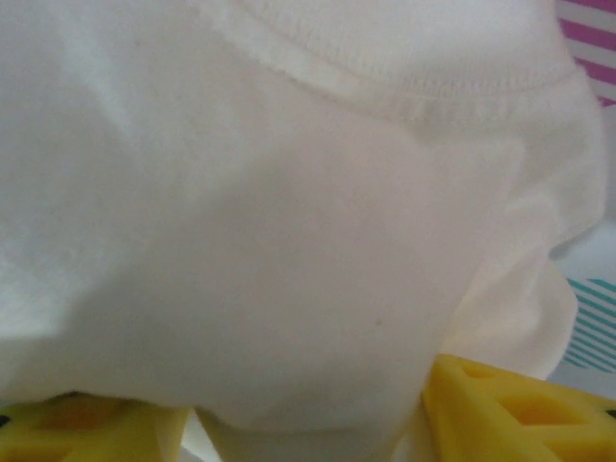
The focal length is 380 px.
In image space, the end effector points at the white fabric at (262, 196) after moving up.
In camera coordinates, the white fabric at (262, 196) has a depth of 7 centimetres.
